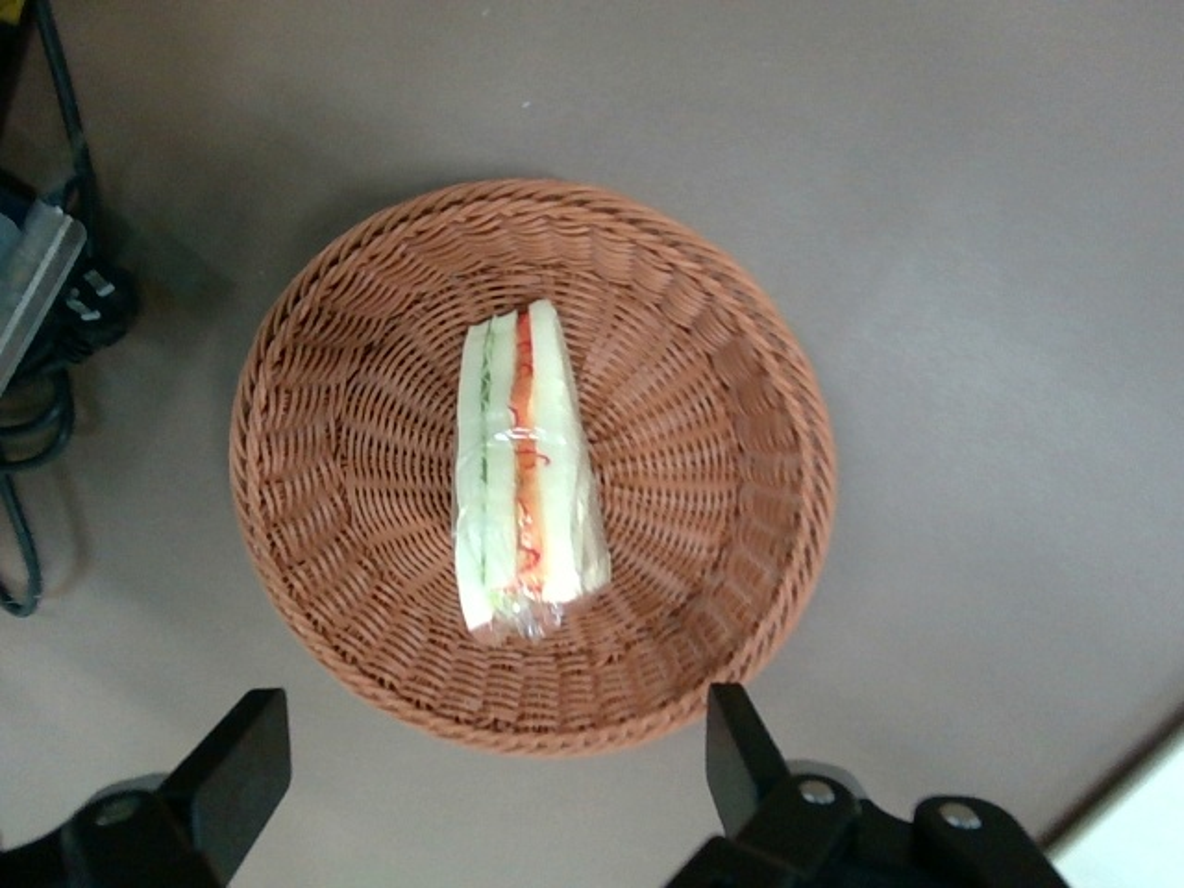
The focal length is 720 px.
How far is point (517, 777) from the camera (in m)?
0.460
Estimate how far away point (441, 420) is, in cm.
37.4
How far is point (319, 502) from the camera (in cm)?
38.6
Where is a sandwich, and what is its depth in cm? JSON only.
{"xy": [528, 478], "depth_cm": 29.6}
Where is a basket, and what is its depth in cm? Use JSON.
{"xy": [740, 426], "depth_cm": 36.8}
